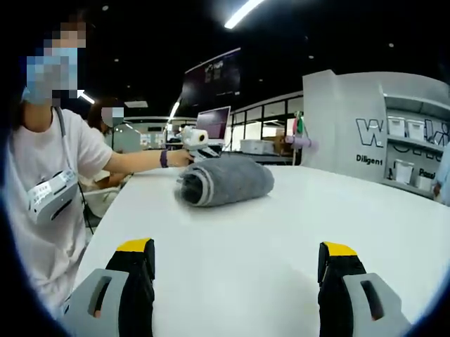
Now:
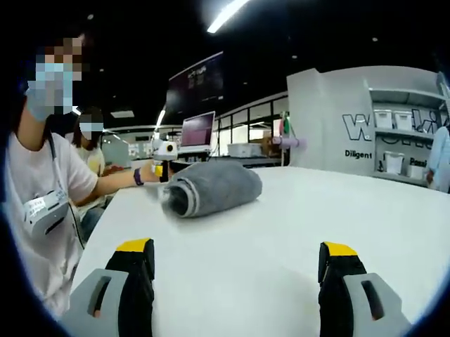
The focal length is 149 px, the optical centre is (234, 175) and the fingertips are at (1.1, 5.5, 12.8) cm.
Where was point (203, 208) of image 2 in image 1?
[216, 196]
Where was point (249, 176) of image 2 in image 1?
[262, 172]
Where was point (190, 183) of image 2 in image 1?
[205, 172]
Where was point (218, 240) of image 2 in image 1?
[229, 230]
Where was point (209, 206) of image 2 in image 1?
[222, 195]
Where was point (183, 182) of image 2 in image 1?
[198, 170]
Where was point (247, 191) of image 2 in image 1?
[259, 186]
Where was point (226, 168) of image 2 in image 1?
[239, 162]
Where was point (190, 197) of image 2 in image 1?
[205, 185]
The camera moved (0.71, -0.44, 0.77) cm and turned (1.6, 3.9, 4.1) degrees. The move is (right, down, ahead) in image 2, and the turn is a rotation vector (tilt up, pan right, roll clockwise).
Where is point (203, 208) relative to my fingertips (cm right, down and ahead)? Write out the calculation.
Same point in image 1: (216, 196)
Lens distortion: small
Without the rotation = (216, 196) rotated by (-1.6, -3.9, -4.1) degrees = (207, 202)
Parallax in y = 202 - 208 = -6 px, too small to triangulate
Depth ≈ 24.0 cm
Right of the camera = (x - centre x) * depth / focal length = (203 - 234) * 24.0 / 149 = -5.0 cm
Down from the camera = (y - centre y) * depth / focal length = (208 - 175) * 24.0 / 149 = 5.3 cm
Offset = (right, down, depth) - fingertips = (-5.0, 5.3, 24.0) - (1.1, 5.5, 12.8) = (-6.1, -0.2, 11.2) cm
Between the fingers? no
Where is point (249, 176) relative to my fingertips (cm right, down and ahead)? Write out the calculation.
Same point in image 1: (262, 172)
Lens distortion: small
Without the rotation = (262, 172) rotated by (-1.6, -3.9, -4.1) degrees = (251, 175)
Parallax in x = 251 - 249 = 2 px, too small to triangulate
Depth ≈ 31.3 cm
Right of the camera = (x - centre x) * depth / focal length = (249 - 234) * 31.3 / 149 = 3.2 cm
Down from the camera = (y - centre y) * depth / focal length = (176 - 175) * 31.3 / 149 = 0.2 cm
Offset = (right, down, depth) - fingertips = (3.2, 0.2, 31.3) - (1.1, 5.5, 12.8) = (2.1, -5.3, 18.5) cm
Between the fingers? no
